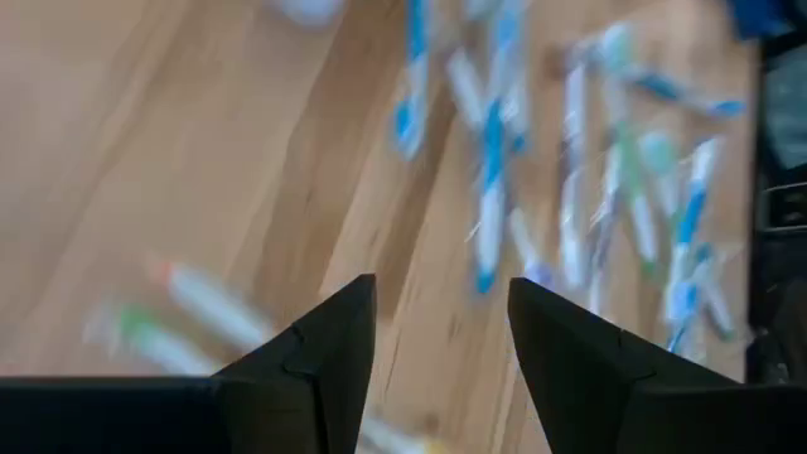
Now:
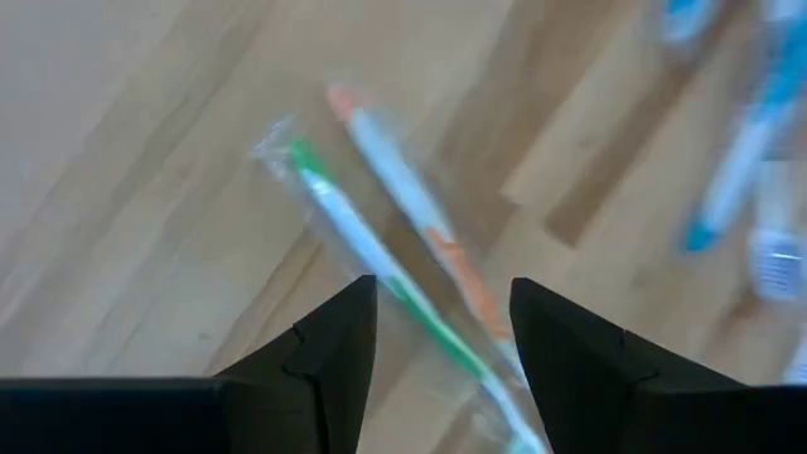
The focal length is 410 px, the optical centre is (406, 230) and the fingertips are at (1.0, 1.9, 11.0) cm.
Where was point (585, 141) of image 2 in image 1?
[373, 237]
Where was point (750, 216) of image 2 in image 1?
[514, 256]
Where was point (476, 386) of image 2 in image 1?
out of view
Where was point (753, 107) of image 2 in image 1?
[481, 183]
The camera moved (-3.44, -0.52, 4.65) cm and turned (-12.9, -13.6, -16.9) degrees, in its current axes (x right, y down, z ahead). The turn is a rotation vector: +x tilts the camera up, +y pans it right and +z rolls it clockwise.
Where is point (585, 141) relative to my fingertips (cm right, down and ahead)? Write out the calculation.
In image 1: (373, 237)
Lens distortion: small
With the camera's turn undone = (373, 237) rotated by (12.9, 13.6, 16.9) degrees = (484, 148)
Shift in x = 484 − 585 = -101 px
Pixels from centre = 484 − 406 = 78 px
Depth = (focal length × move right − pixels from centre × move ahead) ÷ shift = (410 × (-3.44) − 78 × 4.65) ÷ (-101) = (-1410.4 − 362.7) ÷ (-101) = -1773.1 ÷ (-101) = 17.6 cm
Right of the camera = (x − centre x) × depth ÷ focal length = (585 − 406) × 17.6 ÷ 410 = 7.7 cm
Down from the camera = (y − centre y) × depth ÷ focal length = (141 − 230) × 17.6 ÷ 410 = -3.8 cm
Offset = (right, down, depth) − fingertips = (7.7, -3.8, 17.6) − (1.0, 1.9, 11.0) = (6.7, -5.7, 6.6) cm
Is that point where the fingertips would close? no
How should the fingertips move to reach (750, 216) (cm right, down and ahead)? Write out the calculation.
In image 1: (514, 256)
Lens distortion: small
With the camera's turn undone = (514, 256) rotated by (12.9, 13.6, 16.9) degrees = (627, 211)
Shift in x = 627 − 750 = -123 px
Pixels from centre = 627 − 406 = 221 px
Depth = (focal length × move right − pixels from centre × move ahead) ÷ shift = (410 × (-3.44) − 221 × 4.65) ÷ (-123) = (-1410.4 − 1027.65) ÷ (-123) = -2438.05 ÷ (-123) = 19.8 cm
Right of the camera ≈ 16.9 cm
Down from the camera ≈ -0.7 cm
Offset = (right, down, depth) − fingertips = (16.9, -0.7, 19.8) − (1.0, 1.9, 11.0) = (15.9, -2.6, 8.8) cm
Is that point where the fingertips would close? no
